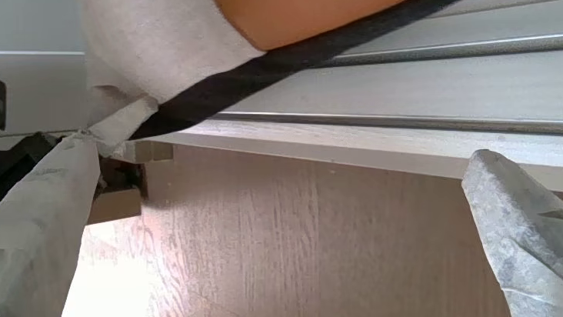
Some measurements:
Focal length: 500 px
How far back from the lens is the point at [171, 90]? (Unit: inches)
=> 12.1
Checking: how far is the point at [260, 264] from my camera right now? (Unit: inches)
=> 21.7
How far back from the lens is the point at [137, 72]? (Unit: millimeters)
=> 306
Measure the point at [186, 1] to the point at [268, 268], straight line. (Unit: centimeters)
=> 34.7
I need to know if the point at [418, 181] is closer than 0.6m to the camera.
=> Yep
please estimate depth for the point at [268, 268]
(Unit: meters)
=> 0.541
